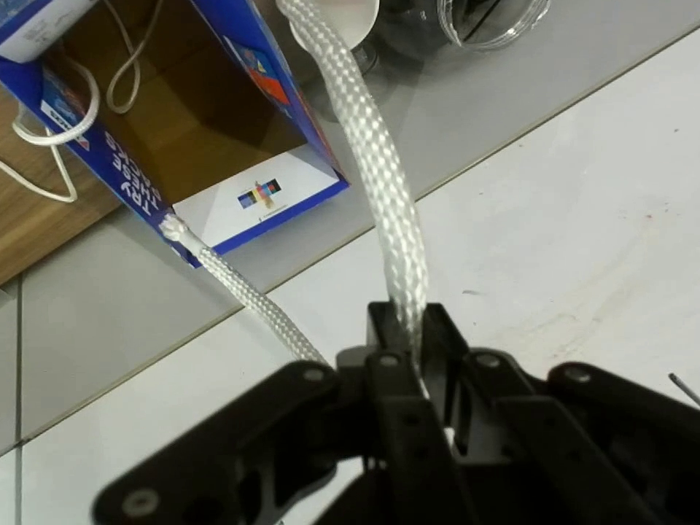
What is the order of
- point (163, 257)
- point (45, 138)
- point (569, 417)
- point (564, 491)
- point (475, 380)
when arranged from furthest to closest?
point (163, 257)
point (45, 138)
point (475, 380)
point (569, 417)
point (564, 491)

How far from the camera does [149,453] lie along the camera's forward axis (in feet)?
1.594

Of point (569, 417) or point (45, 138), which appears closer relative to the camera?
point (569, 417)

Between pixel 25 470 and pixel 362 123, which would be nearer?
pixel 362 123

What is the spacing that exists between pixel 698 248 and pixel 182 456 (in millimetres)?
443

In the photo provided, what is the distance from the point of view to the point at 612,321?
1.354 ft

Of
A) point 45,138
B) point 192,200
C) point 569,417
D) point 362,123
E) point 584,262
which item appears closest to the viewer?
point 569,417

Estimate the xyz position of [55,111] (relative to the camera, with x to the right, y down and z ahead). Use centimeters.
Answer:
(-20.9, -10.7, 36.6)

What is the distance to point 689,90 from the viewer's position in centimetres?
50.8

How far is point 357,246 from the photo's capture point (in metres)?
0.539

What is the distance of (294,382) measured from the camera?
11.6 cm

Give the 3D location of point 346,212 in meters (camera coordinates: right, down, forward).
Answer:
(-0.004, -0.053, 0.568)

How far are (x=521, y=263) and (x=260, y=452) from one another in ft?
1.321

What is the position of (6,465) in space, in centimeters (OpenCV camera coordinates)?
(-35.9, 21.3, 53.4)

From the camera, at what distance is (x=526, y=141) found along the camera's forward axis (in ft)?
1.769

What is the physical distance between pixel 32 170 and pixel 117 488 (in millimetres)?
628

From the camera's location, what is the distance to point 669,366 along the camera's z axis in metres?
0.383

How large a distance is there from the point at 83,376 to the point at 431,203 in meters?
0.415

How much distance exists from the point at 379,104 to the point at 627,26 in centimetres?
26.6

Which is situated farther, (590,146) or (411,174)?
(411,174)

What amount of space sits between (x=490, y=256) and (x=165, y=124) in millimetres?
403

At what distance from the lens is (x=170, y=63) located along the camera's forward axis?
22.84 inches

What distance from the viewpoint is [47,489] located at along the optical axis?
1.640ft
